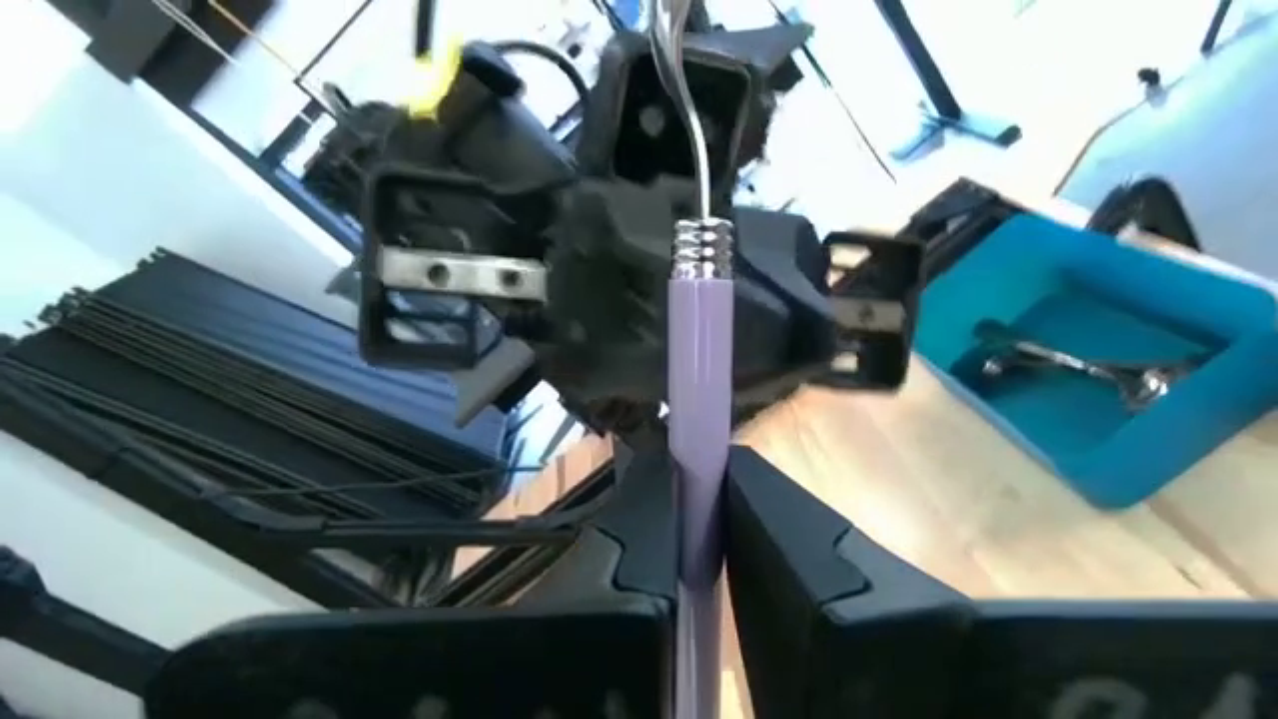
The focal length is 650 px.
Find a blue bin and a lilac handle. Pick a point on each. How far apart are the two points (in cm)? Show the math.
Blue bin: pixel (1103, 298), depth ≈ 43.4 cm
Lilac handle: pixel (699, 296), depth ≈ 9.6 cm
Gap in the image plane ≈ 30.0 cm
Depth gap = 43.4 − 9.6 = 33.8 cm
Total distance = √(gap in the image plane² + depth gap²) = √(30.0² + 33.8²) = 45.2 cm
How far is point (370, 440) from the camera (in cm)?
286.9
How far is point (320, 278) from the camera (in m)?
3.280
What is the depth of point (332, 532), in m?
0.625
